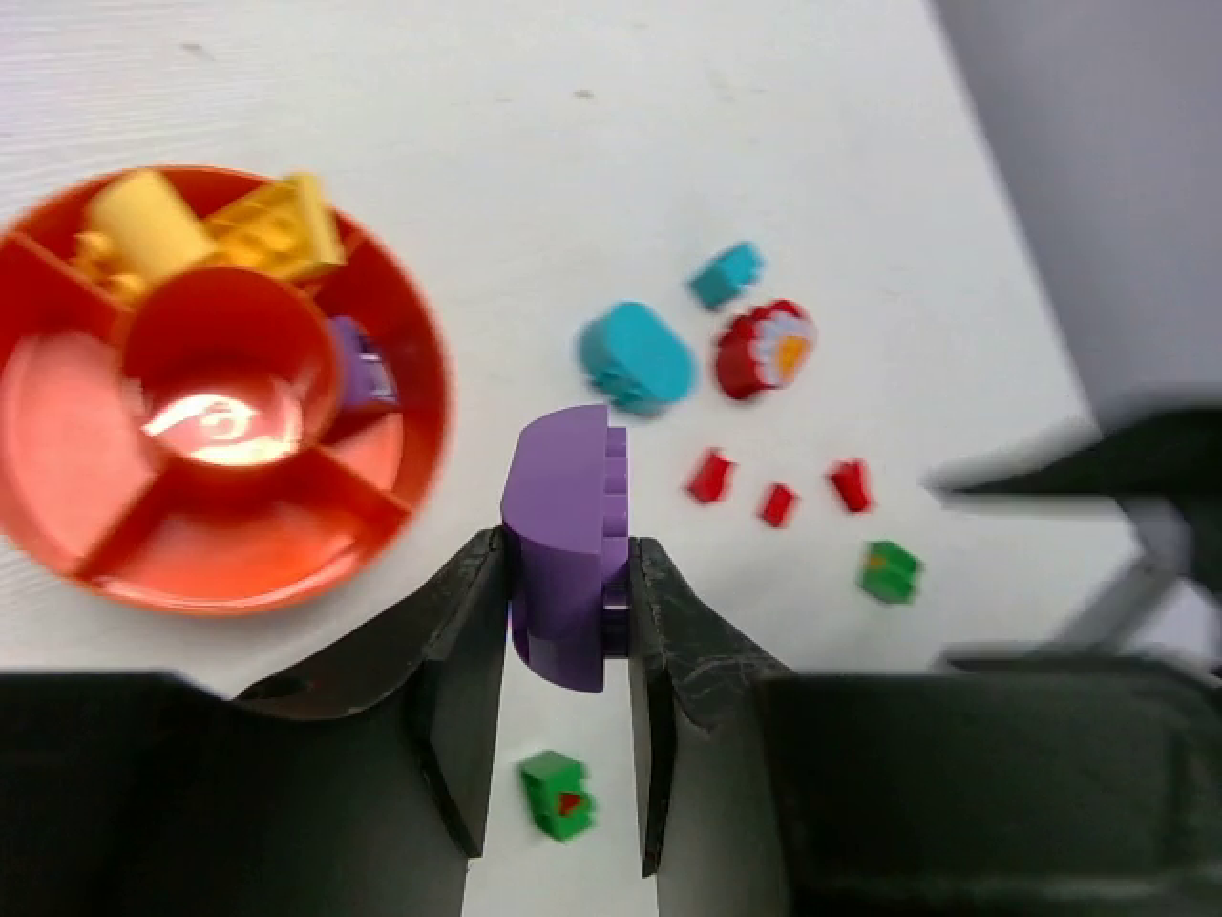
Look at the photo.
Would the NumPy slice img[:, img.shape[1] // 2:] include the green brick at (888, 568)?
Answer: Yes
If y increases upward from the bottom of the image, is the y of the small teal brick at (736, 268) minus the y of the green brick at (888, 568) positive or negative?
Answer: Positive
